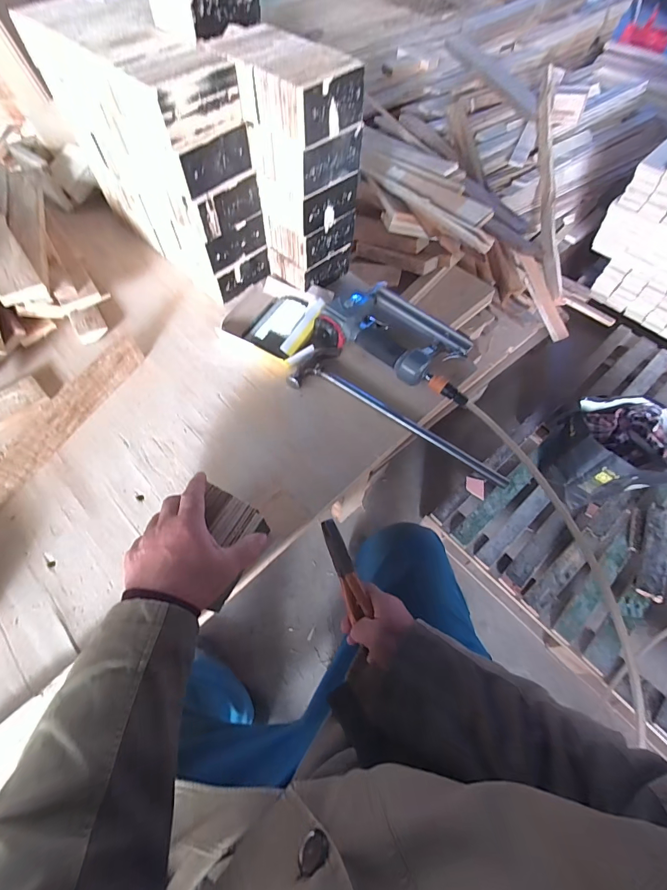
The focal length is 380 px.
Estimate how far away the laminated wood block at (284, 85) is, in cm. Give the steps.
Endpoints: (205, 46), (363, 103)
True size ~ 23.3 cm
Apparent size = sqrt((363 - 205)**2 + (103 - 46)**2) = 168 px
Distance = focal length * true size / apparent size = 380 * 23.3 / 168 = 52.7 cm
